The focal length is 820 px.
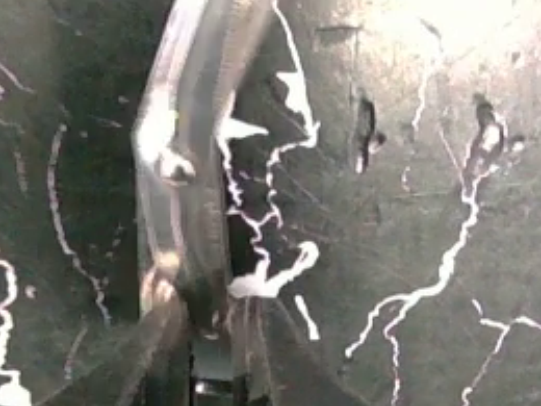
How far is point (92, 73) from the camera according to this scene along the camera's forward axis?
132mm

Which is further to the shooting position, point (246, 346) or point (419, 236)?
point (419, 236)

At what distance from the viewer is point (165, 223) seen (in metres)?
0.144

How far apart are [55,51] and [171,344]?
50mm

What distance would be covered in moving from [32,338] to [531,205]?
9.8 centimetres

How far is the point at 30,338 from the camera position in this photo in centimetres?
15.9

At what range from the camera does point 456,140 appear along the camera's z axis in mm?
140

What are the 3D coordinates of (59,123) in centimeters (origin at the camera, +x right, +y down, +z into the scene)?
(-3.5, -1.3, 13.6)

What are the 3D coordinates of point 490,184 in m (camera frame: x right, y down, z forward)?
(0.039, -0.003, 0.145)

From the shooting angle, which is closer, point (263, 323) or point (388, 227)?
point (263, 323)

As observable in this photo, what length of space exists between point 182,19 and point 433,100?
43 millimetres

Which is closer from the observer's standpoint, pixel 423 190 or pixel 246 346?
pixel 246 346

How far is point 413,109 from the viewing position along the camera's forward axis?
0.450 ft

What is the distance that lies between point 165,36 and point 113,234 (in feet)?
0.127

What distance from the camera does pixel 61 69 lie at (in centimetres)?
13.2

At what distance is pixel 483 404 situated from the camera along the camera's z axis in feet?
0.566

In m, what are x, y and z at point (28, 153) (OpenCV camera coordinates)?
(-0.041, -0.008, 0.139)

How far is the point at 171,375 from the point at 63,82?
0.050 metres

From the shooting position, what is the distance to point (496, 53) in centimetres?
13.3

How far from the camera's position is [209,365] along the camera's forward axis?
16.0 centimetres

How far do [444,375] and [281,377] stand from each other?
0.256 feet
